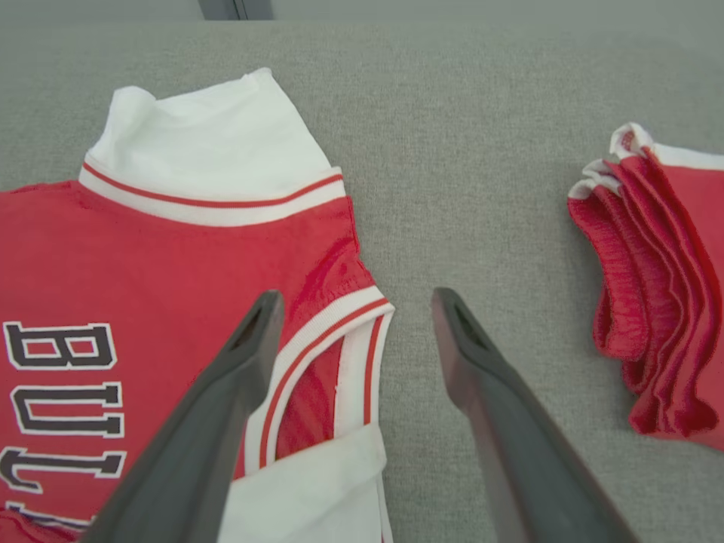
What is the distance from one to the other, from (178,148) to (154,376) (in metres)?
0.138

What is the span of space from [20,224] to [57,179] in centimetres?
3.6

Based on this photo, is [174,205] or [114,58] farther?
[114,58]

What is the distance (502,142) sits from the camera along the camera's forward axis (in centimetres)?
25.1

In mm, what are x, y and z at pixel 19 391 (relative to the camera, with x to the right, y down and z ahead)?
(-183, 64, 183)

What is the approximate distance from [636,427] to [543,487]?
0.167m

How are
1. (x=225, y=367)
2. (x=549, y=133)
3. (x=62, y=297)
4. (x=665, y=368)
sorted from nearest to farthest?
(x=225, y=367) → (x=665, y=368) → (x=62, y=297) → (x=549, y=133)

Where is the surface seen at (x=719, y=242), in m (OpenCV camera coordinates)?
(0.170, -0.014, 0.180)

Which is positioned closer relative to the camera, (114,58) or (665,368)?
(665,368)

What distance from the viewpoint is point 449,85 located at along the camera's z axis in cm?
27.0

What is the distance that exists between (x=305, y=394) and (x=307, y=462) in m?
0.031

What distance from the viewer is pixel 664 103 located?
0.278 m

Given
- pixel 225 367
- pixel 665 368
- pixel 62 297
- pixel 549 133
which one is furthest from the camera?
pixel 549 133

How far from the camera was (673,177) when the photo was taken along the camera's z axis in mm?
190

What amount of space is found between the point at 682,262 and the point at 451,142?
142mm

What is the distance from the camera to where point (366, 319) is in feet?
0.633

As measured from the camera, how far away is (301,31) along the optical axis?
29.4cm

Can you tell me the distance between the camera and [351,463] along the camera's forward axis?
6.96 inches

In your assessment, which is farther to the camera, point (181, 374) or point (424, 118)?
point (424, 118)

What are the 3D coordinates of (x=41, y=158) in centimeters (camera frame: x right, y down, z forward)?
(-21.8, -7.7, 23.4)

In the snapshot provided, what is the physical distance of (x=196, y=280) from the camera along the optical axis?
0.668ft

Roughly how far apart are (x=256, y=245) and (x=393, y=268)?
0.262ft

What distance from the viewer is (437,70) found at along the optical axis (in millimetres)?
277
